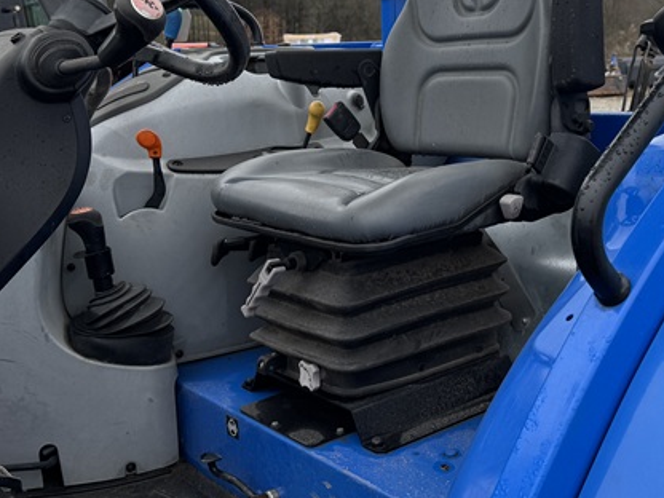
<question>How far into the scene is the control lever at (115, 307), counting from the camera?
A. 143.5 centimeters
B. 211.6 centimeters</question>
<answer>B</answer>
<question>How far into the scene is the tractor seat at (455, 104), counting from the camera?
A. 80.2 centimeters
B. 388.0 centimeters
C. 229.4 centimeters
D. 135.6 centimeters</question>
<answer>C</answer>
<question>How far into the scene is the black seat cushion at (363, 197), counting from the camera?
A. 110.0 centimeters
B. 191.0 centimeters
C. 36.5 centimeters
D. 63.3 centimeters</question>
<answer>B</answer>
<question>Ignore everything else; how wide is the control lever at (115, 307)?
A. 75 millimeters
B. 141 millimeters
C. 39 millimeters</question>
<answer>B</answer>
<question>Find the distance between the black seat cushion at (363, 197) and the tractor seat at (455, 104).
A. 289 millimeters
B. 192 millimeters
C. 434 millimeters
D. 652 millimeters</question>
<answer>C</answer>
